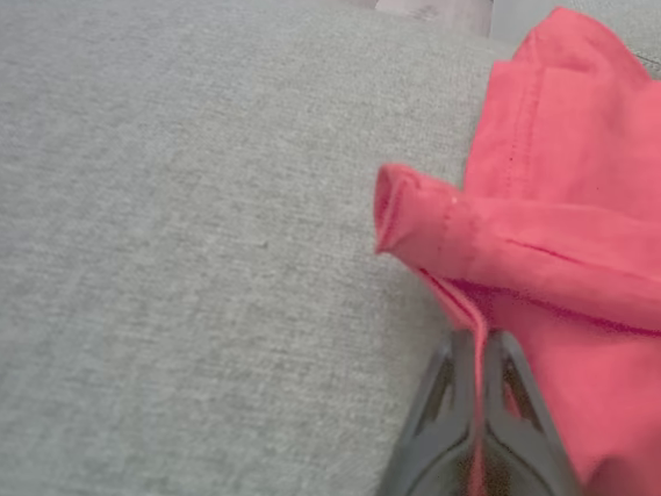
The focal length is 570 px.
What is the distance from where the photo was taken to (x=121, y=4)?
0.238 metres

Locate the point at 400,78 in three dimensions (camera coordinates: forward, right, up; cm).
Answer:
(21.0, 2.6, 6.1)

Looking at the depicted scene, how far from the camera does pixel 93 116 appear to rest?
0.168 metres

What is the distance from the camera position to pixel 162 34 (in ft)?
0.714

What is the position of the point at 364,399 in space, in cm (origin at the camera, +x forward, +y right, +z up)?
(10.3, 0.6, -2.7)

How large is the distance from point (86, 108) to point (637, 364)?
152 millimetres

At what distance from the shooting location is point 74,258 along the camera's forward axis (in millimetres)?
128

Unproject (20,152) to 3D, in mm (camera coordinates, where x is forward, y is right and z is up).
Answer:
(154, -70, 21)

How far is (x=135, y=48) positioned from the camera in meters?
0.205

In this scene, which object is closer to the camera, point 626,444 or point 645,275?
point 626,444

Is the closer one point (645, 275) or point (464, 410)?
point (464, 410)

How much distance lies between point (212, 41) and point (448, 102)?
85 mm

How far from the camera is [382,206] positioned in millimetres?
119

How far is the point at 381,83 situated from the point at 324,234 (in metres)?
0.089

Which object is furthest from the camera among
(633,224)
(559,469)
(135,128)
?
(135,128)

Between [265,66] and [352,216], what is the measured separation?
84mm

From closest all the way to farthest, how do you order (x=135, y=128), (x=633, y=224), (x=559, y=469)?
(x=559, y=469) < (x=633, y=224) < (x=135, y=128)

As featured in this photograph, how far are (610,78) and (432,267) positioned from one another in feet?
0.482

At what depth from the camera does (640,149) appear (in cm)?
18.5

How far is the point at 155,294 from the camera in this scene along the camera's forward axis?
12.1 cm

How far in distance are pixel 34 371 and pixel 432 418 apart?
68 millimetres

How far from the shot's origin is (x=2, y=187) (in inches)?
5.65
